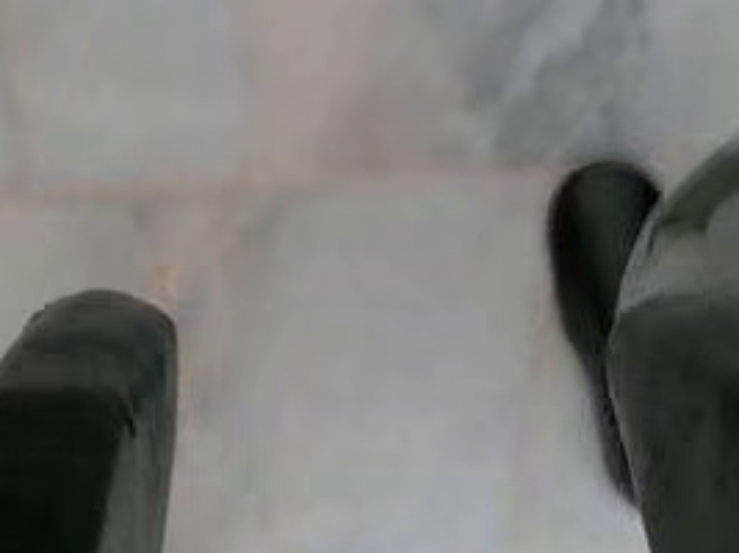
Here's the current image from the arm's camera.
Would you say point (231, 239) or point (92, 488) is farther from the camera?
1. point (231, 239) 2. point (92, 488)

1

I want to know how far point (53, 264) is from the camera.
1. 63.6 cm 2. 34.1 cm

1

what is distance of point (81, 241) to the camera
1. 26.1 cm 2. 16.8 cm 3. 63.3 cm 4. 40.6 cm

3

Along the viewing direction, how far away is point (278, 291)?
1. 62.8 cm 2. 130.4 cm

1

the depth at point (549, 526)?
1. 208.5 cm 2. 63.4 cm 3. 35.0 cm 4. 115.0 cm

2

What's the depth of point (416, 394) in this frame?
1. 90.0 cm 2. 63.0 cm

2

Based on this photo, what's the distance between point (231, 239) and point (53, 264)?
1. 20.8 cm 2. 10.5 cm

2

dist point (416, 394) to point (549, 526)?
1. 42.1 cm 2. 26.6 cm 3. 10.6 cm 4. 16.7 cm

3

